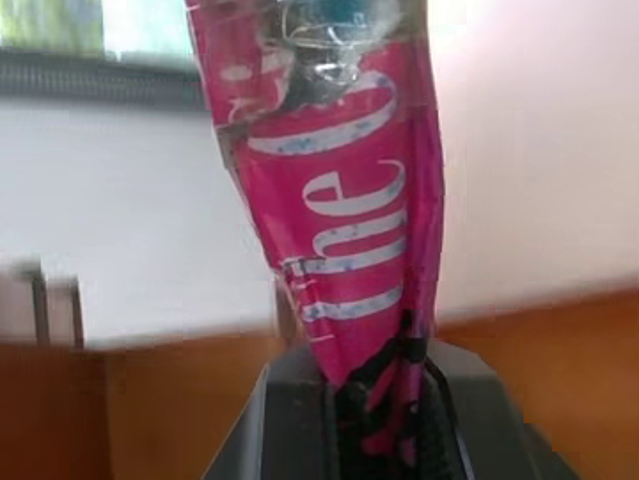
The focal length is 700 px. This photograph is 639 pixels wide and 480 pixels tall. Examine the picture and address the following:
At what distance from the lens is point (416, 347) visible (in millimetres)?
80

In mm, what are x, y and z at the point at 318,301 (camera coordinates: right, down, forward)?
(0, 7, 78)

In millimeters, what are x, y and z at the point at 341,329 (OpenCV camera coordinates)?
(2, 10, 78)

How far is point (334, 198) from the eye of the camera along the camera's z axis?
7.6 centimetres

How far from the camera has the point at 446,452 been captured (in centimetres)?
6.9

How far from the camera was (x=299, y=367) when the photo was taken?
8.2cm

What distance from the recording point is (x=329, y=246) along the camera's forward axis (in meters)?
0.077

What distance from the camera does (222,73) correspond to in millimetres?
78

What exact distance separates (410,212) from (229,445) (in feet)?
0.104

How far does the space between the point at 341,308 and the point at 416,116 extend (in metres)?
0.022

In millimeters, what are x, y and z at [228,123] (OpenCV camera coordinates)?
(-10, -13, 78)

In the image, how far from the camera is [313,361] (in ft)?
0.275

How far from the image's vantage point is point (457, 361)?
0.269ft

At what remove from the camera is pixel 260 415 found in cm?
7.2
